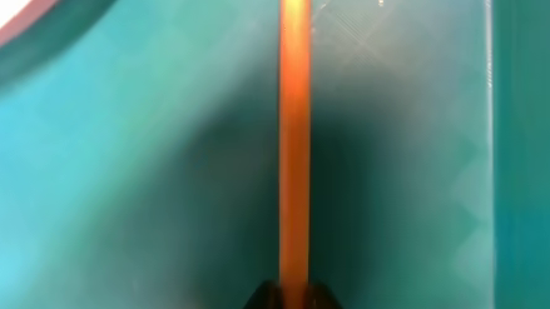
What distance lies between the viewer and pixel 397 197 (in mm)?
95

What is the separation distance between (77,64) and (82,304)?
0.061 metres

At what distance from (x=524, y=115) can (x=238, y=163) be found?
0.212ft

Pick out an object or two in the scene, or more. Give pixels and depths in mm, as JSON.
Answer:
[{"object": "teal tray", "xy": [421, 184], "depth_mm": 94}, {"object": "single wooden chopstick", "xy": [293, 83], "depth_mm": 94}]

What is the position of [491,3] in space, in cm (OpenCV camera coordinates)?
(4.9, -3.4, 8.9)

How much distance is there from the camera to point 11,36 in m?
0.101

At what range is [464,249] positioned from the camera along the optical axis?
9.5cm

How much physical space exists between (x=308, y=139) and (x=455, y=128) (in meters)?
0.034

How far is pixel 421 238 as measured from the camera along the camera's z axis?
0.313 feet

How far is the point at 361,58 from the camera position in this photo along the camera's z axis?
0.306 ft

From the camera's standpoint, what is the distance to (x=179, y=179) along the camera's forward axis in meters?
0.100

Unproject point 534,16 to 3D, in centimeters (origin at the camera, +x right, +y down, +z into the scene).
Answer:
(5.4, -2.9, 8.2)

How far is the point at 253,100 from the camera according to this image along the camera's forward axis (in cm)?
9.7

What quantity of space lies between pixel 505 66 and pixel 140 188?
9.0cm

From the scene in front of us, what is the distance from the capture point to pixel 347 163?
0.314ft

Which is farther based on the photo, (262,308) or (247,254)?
(247,254)
